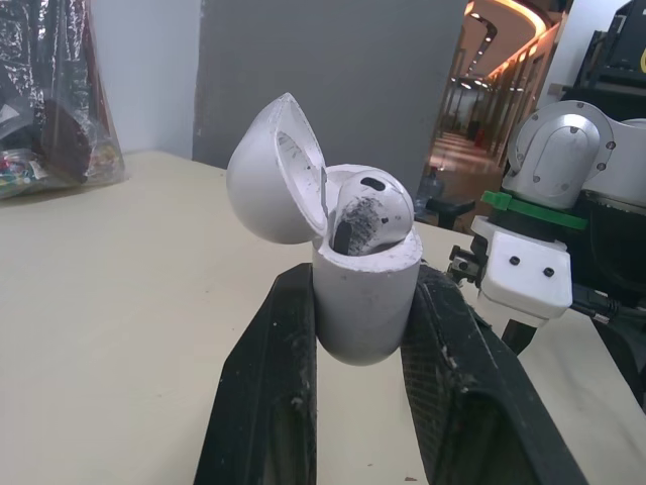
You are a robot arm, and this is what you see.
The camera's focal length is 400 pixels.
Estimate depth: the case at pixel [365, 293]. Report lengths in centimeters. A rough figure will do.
7

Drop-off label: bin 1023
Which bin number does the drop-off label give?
The drop-off label gives bin 1023.

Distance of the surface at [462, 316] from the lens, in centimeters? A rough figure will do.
7

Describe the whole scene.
A black two-fingered gripper holds a small, rounded white case with its lid open and an earbud visible inside. Below it is a pale tabletop, with a clear plastic bag at the left and white and black robot hardware with a green band at the right. Behind the table are a gray panel and a warmly lit corridor.

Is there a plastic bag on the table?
Yes, on the left.

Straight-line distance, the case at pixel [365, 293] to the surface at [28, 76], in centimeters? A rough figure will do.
50

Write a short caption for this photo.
Gripper holding an open white case

